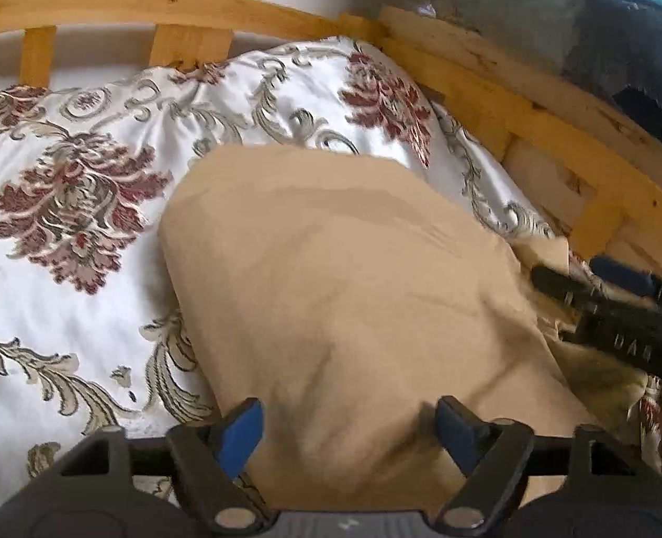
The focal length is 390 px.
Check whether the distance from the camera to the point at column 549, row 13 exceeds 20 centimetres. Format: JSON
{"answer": true}
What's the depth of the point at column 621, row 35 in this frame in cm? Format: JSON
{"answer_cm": 29.0}
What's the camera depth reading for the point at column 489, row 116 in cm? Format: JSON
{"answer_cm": 49.6}
